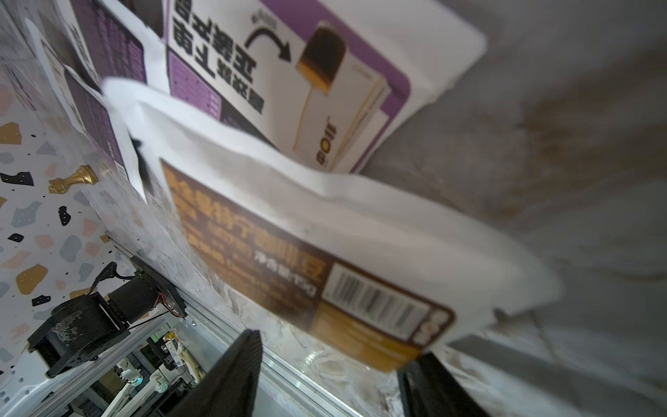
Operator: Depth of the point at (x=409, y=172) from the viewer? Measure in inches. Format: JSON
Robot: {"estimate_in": 2.7}
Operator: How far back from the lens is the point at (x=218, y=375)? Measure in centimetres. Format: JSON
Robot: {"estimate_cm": 6.8}
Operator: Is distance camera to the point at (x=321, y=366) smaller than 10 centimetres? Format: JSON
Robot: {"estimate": false}
